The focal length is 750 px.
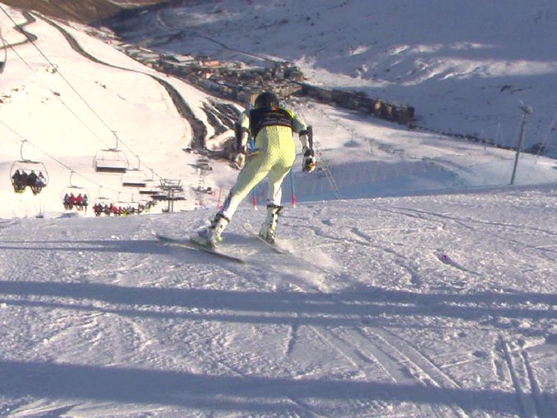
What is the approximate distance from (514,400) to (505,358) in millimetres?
433

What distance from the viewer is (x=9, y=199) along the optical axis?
2253 cm

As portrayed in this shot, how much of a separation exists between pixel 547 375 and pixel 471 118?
46.8 m

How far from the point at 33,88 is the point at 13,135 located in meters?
5.45

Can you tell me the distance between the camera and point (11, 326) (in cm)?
356

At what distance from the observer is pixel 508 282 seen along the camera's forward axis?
433cm

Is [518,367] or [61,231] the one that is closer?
[518,367]

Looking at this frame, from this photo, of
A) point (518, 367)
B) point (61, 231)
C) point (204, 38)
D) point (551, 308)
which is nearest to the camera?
point (518, 367)

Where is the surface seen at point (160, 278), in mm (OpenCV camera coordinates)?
(-698, 410, 4409)

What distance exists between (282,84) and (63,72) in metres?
17.5

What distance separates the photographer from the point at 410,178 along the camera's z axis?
22733 millimetres

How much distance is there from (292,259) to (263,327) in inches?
54.7

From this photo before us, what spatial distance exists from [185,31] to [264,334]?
7945cm

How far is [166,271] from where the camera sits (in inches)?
179

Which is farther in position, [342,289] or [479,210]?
[479,210]

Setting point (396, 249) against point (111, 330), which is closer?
point (111, 330)

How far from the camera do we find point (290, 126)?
534 cm

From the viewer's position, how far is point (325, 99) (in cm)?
5156

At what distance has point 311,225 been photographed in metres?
6.32

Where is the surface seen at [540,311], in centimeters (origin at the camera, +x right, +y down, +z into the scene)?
(133, 52, 378)

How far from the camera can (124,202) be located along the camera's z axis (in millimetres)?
23699

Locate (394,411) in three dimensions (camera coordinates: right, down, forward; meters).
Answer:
(0.41, 0.72, 2.66)

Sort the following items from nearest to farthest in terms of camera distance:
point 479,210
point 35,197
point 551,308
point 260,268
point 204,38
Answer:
point 551,308
point 260,268
point 479,210
point 35,197
point 204,38
